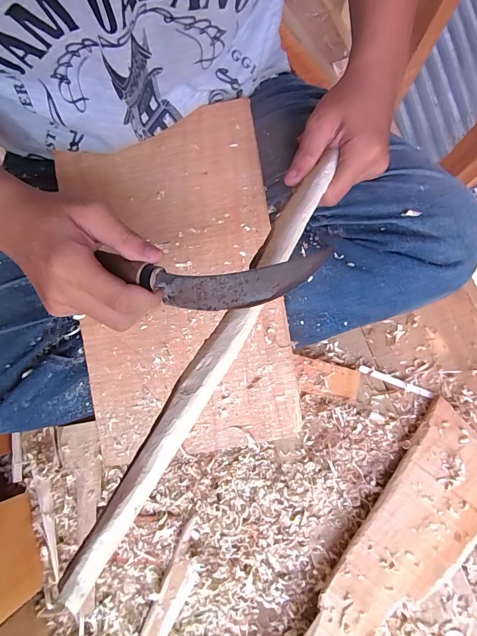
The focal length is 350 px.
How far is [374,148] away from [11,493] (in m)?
0.574

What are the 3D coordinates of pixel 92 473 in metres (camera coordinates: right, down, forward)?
(-0.192, 0.203, 0.464)

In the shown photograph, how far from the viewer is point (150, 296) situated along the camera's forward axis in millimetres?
232

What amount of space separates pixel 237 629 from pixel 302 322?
1.302 ft

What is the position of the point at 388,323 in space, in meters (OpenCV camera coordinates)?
(0.224, 0.008, 0.529)

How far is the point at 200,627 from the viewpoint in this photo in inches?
17.33

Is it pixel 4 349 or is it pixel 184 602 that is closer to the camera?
pixel 4 349

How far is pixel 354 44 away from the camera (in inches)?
11.59

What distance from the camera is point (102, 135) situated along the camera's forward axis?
0.310 meters

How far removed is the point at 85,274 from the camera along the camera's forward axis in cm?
21.8

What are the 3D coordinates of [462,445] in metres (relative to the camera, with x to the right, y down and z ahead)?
(0.293, 0.167, 0.464)

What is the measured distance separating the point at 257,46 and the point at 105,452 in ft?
1.350

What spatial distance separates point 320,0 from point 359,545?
2.954 feet

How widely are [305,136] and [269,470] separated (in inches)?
15.93

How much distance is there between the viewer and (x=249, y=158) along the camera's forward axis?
336 mm

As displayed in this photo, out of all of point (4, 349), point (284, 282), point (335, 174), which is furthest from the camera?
point (4, 349)

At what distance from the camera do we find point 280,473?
479 mm

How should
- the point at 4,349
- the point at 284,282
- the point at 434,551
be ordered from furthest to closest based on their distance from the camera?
the point at 434,551 > the point at 4,349 > the point at 284,282

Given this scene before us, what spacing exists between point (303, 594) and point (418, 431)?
25.6cm

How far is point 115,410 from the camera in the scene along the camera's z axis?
344mm

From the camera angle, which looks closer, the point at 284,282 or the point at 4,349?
the point at 284,282

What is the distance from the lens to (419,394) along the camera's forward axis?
1.639ft

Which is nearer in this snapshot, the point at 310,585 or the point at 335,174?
the point at 335,174
